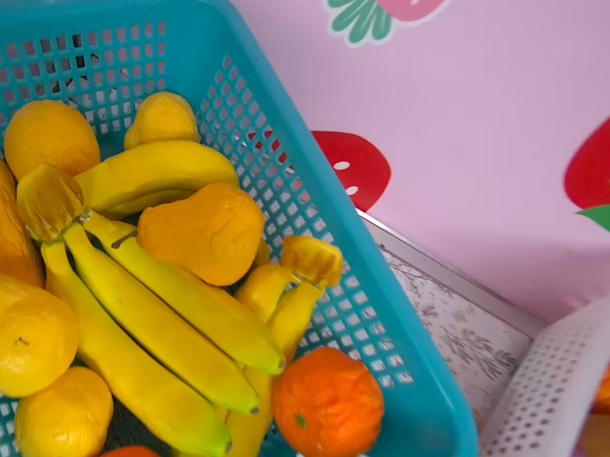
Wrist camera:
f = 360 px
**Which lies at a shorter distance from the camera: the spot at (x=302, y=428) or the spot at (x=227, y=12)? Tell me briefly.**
That's the spot at (x=302, y=428).

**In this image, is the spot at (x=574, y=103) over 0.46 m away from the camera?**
No.

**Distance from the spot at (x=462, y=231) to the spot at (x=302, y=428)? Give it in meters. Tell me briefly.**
About 0.273 m.

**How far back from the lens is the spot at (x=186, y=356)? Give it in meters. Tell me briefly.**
About 0.208 m.

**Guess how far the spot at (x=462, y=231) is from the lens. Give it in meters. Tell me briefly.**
Close to 0.419 m.

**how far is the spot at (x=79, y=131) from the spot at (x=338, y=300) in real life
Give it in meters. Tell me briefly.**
It comes to 0.212 m.

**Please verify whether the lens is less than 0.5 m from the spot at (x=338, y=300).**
Yes.

